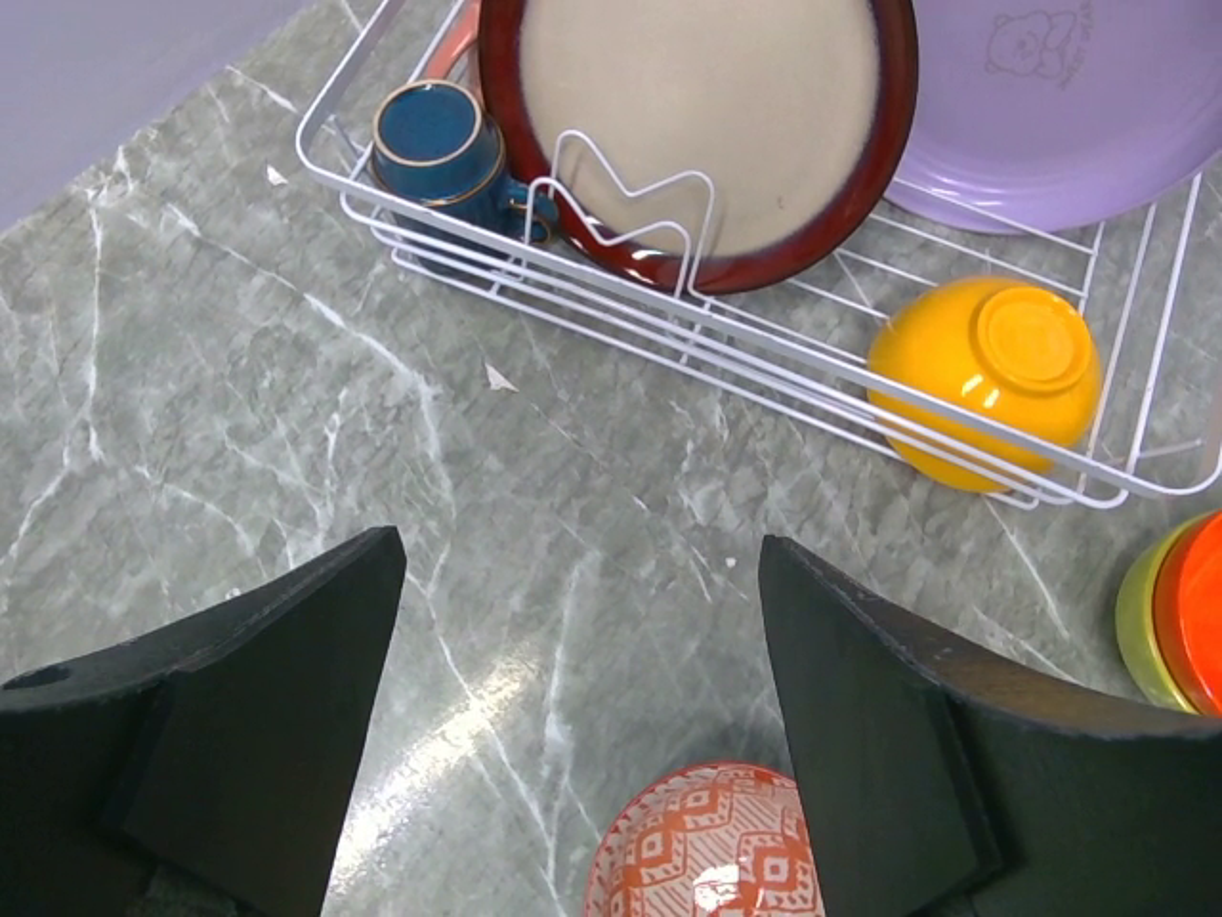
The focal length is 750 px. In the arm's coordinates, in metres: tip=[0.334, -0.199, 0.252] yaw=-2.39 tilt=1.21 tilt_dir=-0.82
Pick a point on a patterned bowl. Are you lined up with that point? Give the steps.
Patterned bowl: pixel (703, 856)
Spot straight below the gripper: (602, 654)
Offset right in the image ≈ 0.048 m
Offset up in the image ≈ -0.091 m
Image right, in the arm's axes = (cos(yaw), sin(yaw)) = (cos(-2.39), sin(-2.39)) = (-0.731, -0.683)
Image up, in the arm's axes = (-sin(yaw), cos(yaw)) = (0.683, -0.731)
Move = offset right × image right + offset up × image up = 0.048 × (-0.731, -0.683) + (-0.091) × (0.683, -0.731) = (-0.097, 0.034) m
New position = tip + move = (0.334, -0.199) + (-0.097, 0.034) = (0.237, -0.165) m
Length of the move = √((-0.097)² + 0.034²) = 0.103 m
Lined up (within 0.02 m)? 0.103 ≥ 0.02, so no
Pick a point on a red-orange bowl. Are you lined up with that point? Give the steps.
Red-orange bowl: pixel (1194, 612)
Spot straight below the gripper: (602, 654)
Offset right in the image ≈ 0.244 m
Offset up in the image ≈ 0.013 m
Image right, in the arm's axes = (cos(yaw), sin(yaw)) = (cos(-2.39), sin(-2.39)) = (-0.731, -0.683)
Image up, in the arm's axes = (-sin(yaw), cos(yaw)) = (0.683, -0.731)
Move = offset right × image right + offset up × image up = 0.244 × (-0.731, -0.683) + 0.013 × (0.683, -0.731) = (-0.169, -0.176) m
New position = tip + move = (0.334, -0.199) + (-0.169, -0.176) = (0.165, -0.375) m
Length of the move = √((-0.169)² + (-0.176)²) = 0.244 m
Lined up (within 0.02 m)? 0.244 ≥ 0.02, so no
